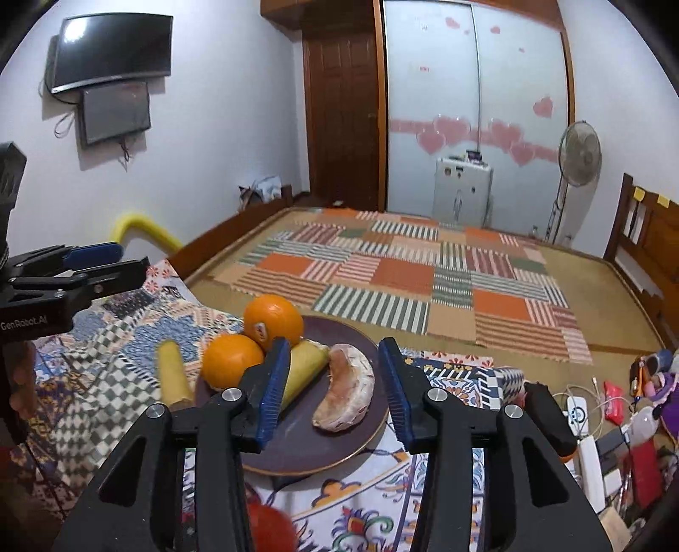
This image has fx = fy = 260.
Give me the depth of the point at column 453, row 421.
about 6 cm
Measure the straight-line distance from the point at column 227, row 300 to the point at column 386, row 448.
about 63 cm
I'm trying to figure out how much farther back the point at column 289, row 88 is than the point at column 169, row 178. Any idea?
about 92 cm
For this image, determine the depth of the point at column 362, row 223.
about 116 cm
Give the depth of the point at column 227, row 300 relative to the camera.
about 72 cm
